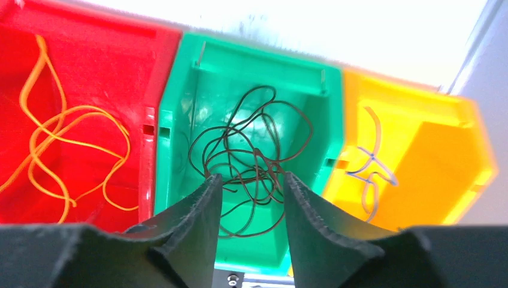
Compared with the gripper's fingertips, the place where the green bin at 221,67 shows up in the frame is higher.
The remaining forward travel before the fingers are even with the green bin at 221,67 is 75 millimetres.
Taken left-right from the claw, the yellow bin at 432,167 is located 162 millimetres to the right.
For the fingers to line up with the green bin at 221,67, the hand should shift 22 millimetres to the left.
